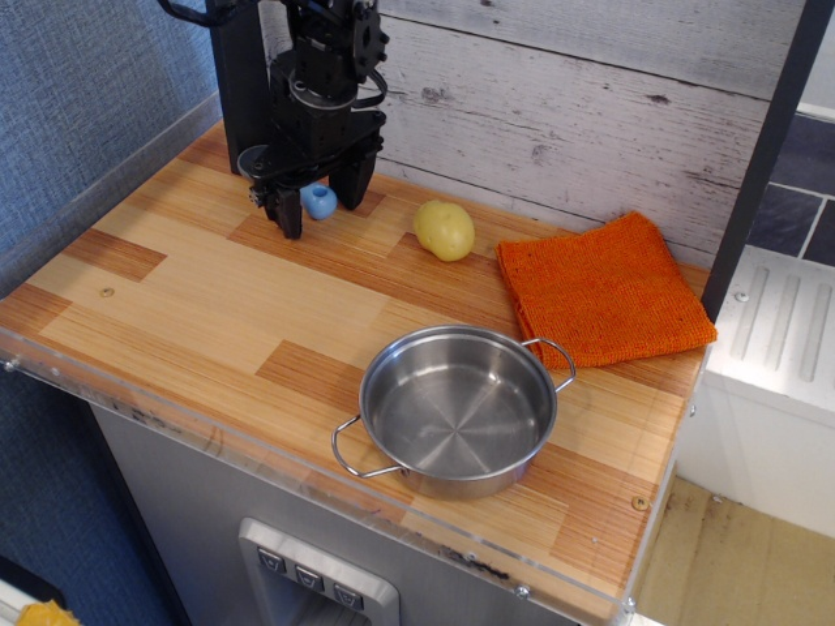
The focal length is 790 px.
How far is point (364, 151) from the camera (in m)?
0.515
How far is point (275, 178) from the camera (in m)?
0.486
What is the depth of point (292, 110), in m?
0.471
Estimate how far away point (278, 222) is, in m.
0.530
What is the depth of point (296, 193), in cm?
49.0
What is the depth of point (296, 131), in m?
0.480
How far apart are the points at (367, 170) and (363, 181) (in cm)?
1.0
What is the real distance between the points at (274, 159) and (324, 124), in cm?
3.9
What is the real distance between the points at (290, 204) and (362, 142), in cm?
6.5
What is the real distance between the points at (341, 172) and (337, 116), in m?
0.078
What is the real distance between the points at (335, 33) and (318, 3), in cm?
6.5
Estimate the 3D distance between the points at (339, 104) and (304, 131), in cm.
3.4
